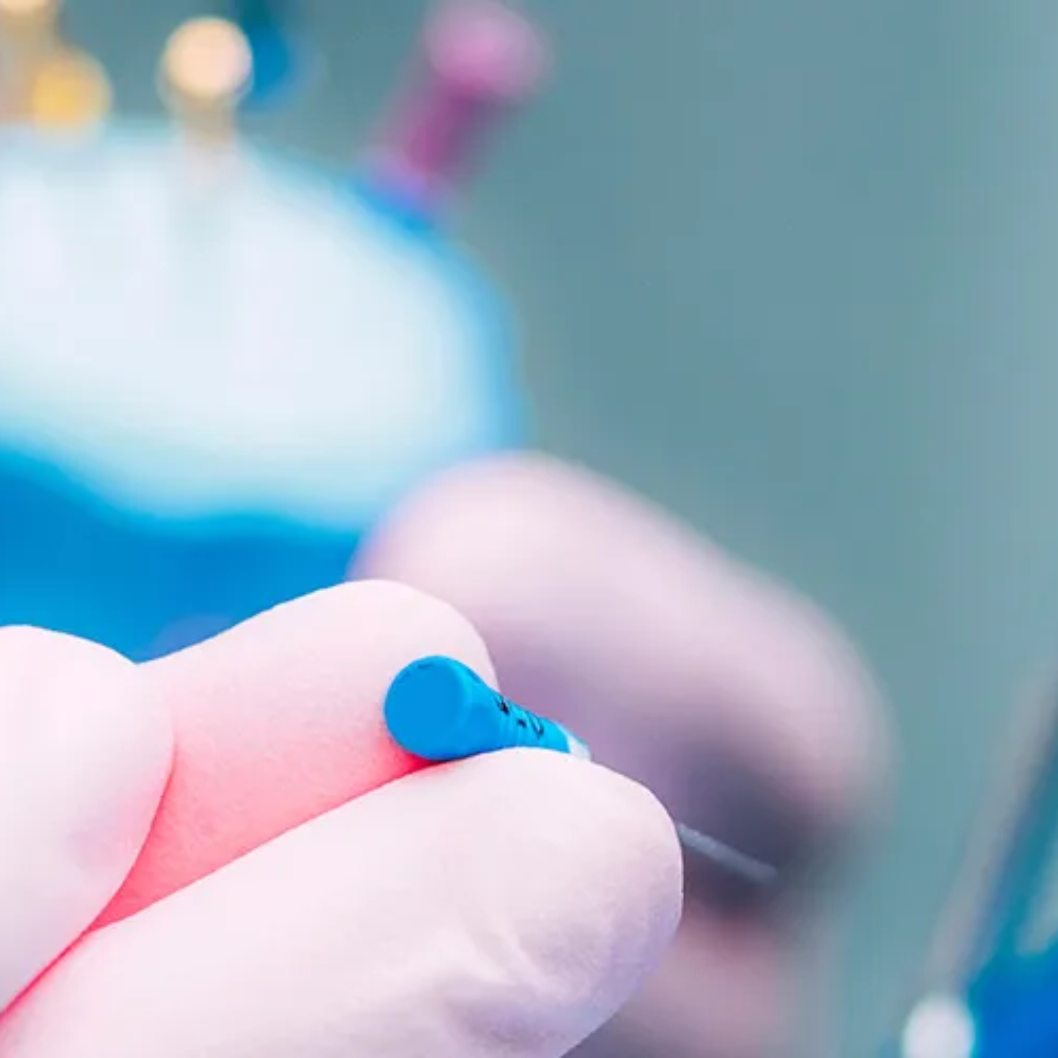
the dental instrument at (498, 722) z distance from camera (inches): 5.7
